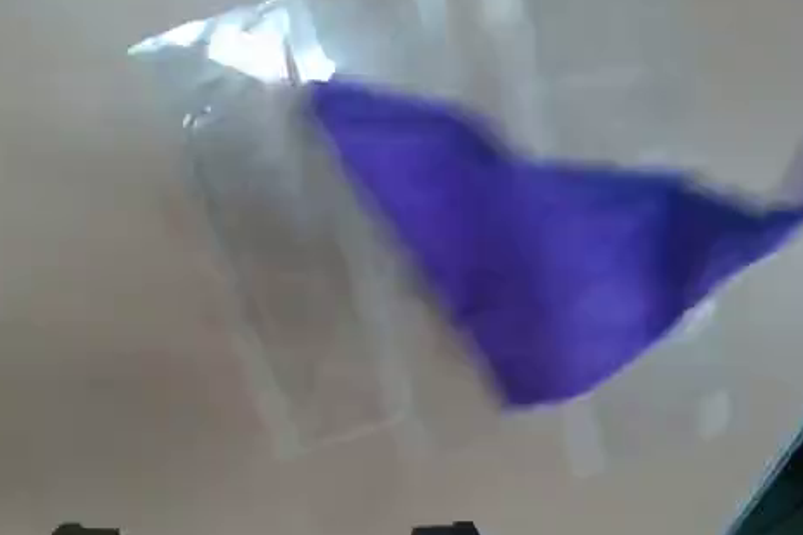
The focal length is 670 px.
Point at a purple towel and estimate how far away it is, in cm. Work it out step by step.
Pixel: (562, 264)
Edges: (520, 404), (570, 164)
Size in the image = sqrt((570 - 520)^2 + (404 - 164)^2) = 245 px
Actual size ≈ 13.0 cm
Distance from the camera = focal length * actual size / size in the image = 670 * 13.0 / 245 = 35.6 cm
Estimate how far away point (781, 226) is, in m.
0.265
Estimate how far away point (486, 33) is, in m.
0.427
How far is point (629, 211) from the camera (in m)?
0.313
